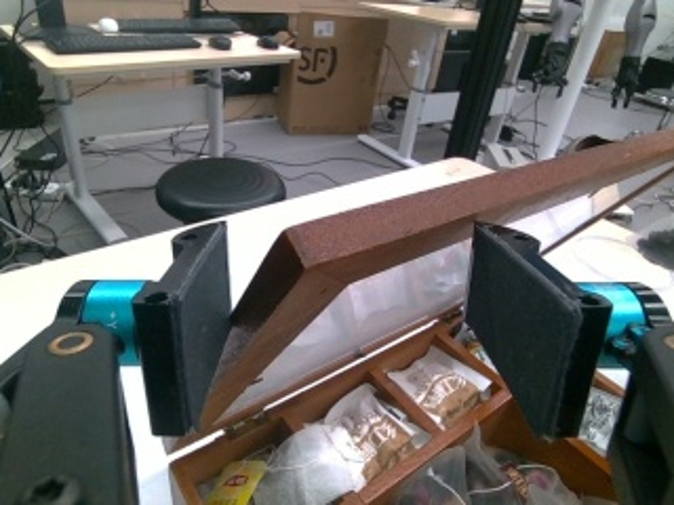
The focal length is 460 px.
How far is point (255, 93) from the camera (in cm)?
267.9
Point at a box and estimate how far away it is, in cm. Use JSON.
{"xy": [329, 78], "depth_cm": 255.1}
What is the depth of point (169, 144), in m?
2.428
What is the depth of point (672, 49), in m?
3.480
